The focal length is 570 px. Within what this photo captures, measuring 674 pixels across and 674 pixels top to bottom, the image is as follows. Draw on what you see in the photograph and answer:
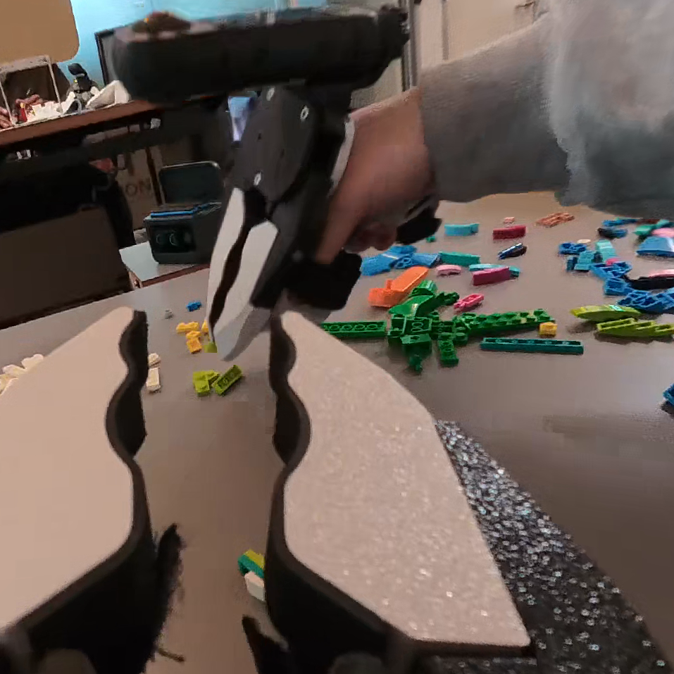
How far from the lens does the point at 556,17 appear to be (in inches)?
10.76

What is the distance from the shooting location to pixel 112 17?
3487 mm

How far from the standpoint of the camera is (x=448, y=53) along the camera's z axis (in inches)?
184.49

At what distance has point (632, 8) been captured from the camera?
260 mm

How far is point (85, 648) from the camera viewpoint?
63 millimetres

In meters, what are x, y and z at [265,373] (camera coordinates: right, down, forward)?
(-0.047, 0.023, 0.343)

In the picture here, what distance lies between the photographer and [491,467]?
0.301ft

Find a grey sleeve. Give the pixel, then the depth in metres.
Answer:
(665,94), 0.253 metres

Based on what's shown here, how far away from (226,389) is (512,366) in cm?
15.5

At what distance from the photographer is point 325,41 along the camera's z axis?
246 millimetres

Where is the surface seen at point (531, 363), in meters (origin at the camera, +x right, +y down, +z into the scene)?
(0.095, 0.015, 0.329)

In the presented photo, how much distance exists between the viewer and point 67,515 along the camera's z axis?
6.9 centimetres
